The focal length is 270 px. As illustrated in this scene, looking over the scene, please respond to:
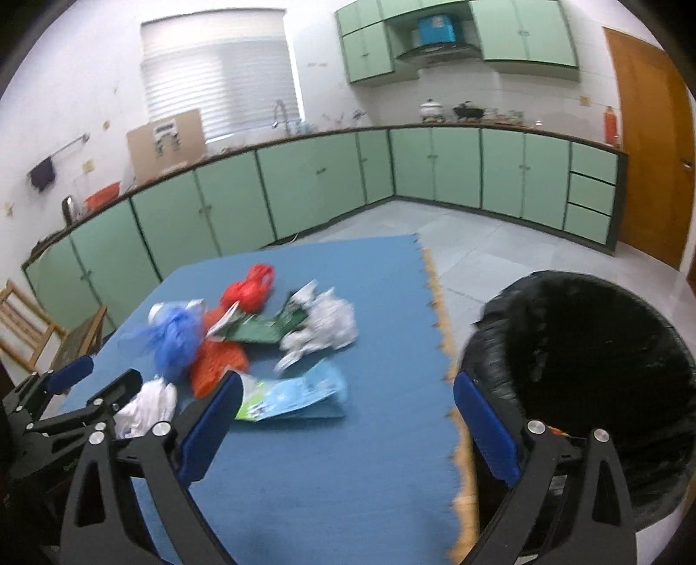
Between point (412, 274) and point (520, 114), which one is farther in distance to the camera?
point (520, 114)

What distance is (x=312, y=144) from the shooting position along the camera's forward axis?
5.877 ft

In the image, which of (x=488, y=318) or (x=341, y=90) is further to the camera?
(x=341, y=90)

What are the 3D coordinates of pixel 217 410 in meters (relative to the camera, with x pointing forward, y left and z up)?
(0.080, 0.046, -0.041)

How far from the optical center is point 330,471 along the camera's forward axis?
0.167 m

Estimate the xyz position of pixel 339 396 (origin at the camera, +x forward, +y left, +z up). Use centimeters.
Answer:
(20.0, 0.7, -7.9)

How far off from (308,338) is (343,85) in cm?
310.8

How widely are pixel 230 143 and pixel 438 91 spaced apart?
83.57 inches

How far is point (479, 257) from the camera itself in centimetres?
142.7

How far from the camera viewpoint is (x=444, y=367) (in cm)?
22.7

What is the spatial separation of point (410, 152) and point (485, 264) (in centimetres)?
145.9

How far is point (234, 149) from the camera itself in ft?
4.836

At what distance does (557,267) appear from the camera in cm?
121.8

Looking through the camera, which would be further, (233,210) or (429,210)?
(429,210)

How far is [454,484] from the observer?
5.51 inches

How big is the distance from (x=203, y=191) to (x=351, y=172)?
1.255 metres

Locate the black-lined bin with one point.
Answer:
(587, 370)

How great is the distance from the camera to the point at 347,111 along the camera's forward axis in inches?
95.55
